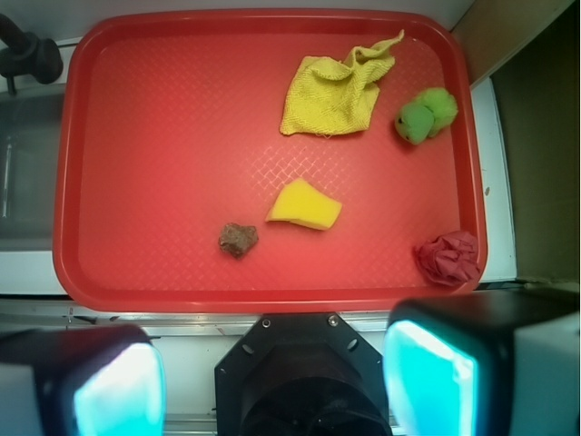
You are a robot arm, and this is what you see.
Looking through the camera, the red tray is about 0.294 meters away.
Along its longest axis, the green animal measures 0.065 meters.
The rumpled yellow cloth at column 336, row 90 lies at a distance from the green animal at column 427, row 115 of about 0.088 meters.
The breadth of the green animal is about 0.039 meters.
The direct distance between the red tray at column 164, row 136 and the yellow sponge wedge at column 304, row 205 works out to 0.156 meters.
The picture puts the green animal at a depth of 0.272 meters.
Seen from the camera, the yellow sponge wedge lies at a depth of 0.265 meters.
